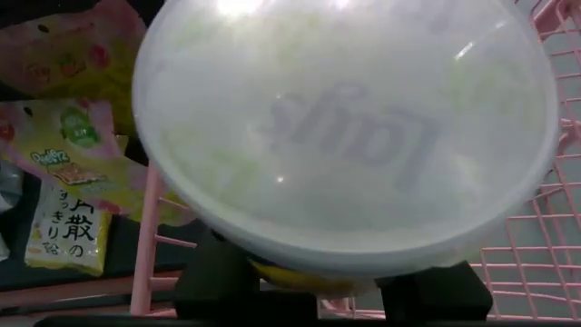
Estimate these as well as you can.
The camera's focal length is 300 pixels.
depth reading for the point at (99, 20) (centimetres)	26.2
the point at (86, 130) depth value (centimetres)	22.9
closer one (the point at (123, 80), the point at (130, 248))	point at (123, 80)
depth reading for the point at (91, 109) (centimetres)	22.3
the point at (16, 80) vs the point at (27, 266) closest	point at (16, 80)
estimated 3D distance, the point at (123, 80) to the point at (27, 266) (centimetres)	33.7
